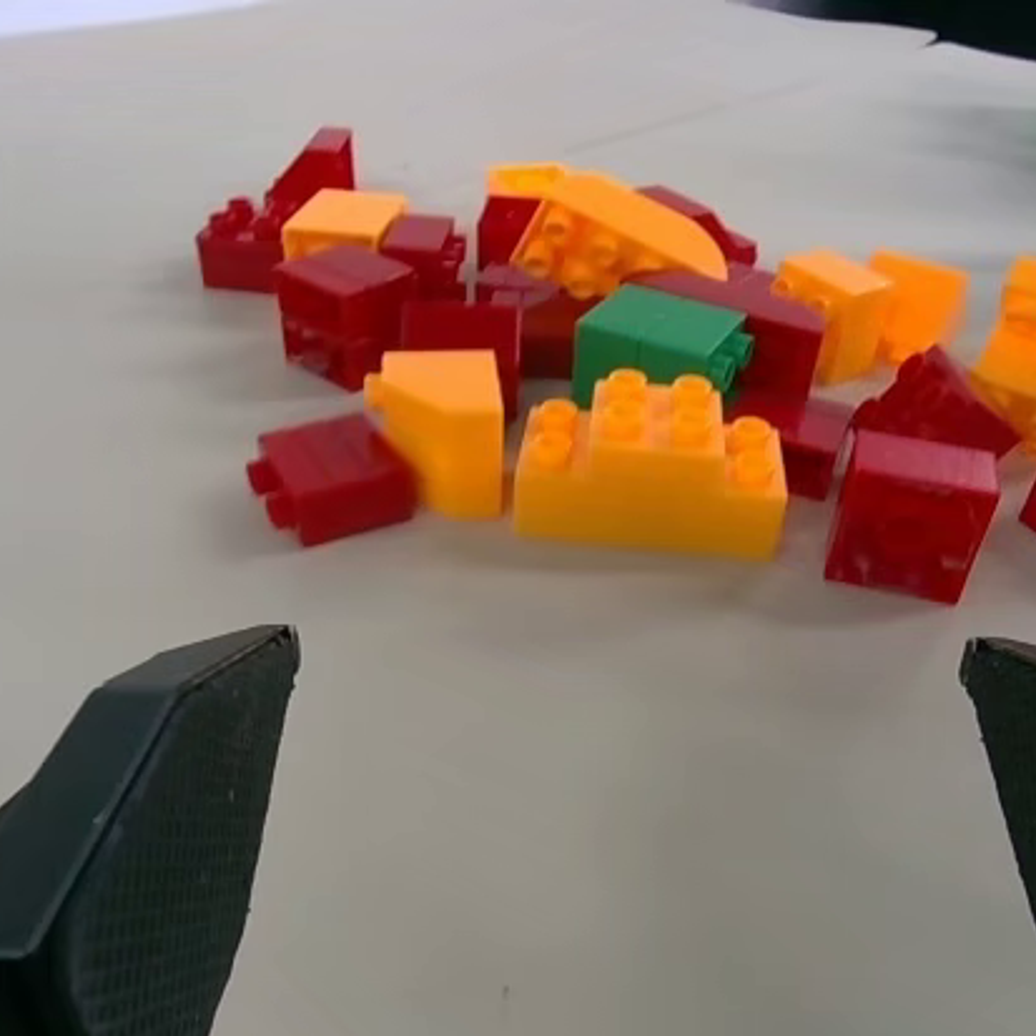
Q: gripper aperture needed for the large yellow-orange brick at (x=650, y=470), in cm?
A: About 3.9 centimeters.
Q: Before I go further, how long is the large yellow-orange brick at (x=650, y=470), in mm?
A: About 60 millimeters.
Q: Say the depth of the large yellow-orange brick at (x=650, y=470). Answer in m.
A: About 0.219 meters.
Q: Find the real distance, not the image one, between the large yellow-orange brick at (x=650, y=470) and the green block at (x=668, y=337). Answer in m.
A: About 0.048 meters.
